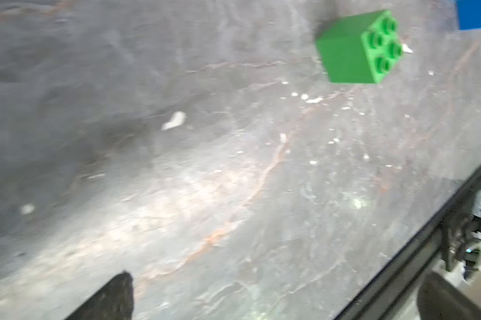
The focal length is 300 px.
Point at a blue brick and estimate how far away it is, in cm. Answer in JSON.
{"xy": [478, 10], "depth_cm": 31.4}
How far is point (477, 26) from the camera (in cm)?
32.5
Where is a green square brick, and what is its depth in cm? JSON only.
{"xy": [360, 49], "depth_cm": 17.7}
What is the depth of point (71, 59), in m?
0.118
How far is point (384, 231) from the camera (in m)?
0.281
